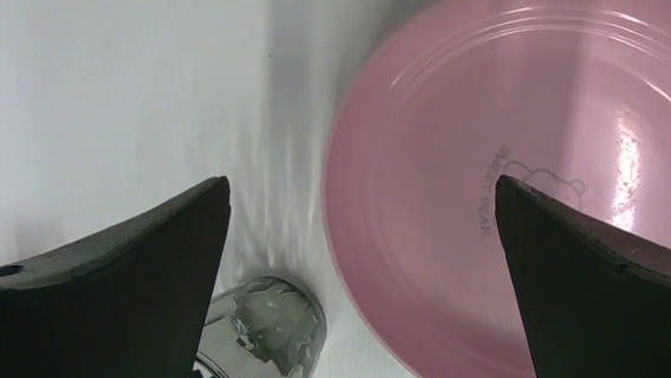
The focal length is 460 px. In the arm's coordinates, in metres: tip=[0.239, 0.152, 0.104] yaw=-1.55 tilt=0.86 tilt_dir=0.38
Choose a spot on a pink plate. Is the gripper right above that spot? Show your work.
Pink plate: pixel (583, 84)
Where the gripper would land: (427, 152)
Offset right in the picture ≈ 0.070 m
Offset up in the picture ≈ 0.034 m
Picture right, in the arm's axes = (cos(yaw), sin(yaw)) = (cos(-1.55), sin(-1.55)) = (0.021, -1.000)
Picture up, in the arm's axes = (-sin(yaw), cos(yaw)) = (1.000, 0.021)
Move = offset right · picture right + offset up · picture up = 0.070 · (0.021, -1.000) + 0.034 · (1.000, 0.021) = (0.035, -0.069) m
New position = tip + move = (0.239, 0.152) + (0.035, -0.069) = (0.274, 0.083) m
Distance to move = √(0.035² + (-0.069)²) = 0.077 m
Lined up (within 0.02 m)? 0.077 ≥ 0.02, so no
